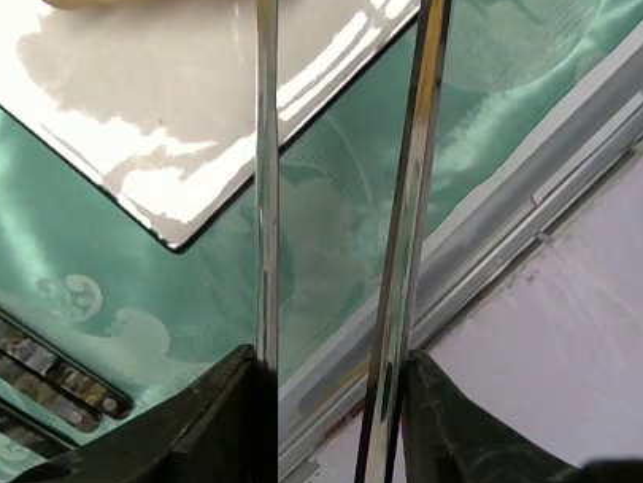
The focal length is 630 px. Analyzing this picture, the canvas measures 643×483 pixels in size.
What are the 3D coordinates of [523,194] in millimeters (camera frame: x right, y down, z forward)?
(100, -23, 307)

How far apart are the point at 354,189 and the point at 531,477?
0.730 ft

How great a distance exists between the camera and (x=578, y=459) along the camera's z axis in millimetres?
375

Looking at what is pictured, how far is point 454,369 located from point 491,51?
163mm

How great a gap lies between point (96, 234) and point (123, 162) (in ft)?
0.137

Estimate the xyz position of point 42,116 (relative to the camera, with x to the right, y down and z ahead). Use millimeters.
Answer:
(-104, -46, 242)

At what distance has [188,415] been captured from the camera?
99mm

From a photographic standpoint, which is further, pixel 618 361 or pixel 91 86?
pixel 618 361

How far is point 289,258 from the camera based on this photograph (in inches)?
11.54

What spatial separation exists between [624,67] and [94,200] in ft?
0.810

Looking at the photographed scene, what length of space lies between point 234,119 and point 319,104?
0.035m

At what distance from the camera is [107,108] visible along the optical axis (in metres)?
0.246

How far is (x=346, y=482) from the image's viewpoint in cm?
34.9

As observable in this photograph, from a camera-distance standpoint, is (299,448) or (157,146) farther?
(299,448)

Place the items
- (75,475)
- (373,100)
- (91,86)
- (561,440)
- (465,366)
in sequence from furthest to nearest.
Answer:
(561,440) → (465,366) → (373,100) → (91,86) → (75,475)

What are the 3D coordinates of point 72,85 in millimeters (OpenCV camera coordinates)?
(-92, -58, 241)

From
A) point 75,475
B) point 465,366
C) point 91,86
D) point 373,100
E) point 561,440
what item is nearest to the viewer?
point 75,475

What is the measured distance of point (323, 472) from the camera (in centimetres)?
34.5

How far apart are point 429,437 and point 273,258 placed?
8.01 inches

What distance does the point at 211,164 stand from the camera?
0.257 meters

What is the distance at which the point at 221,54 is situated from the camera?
247 millimetres

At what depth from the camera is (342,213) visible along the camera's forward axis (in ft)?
0.949

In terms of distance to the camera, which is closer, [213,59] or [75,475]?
[75,475]
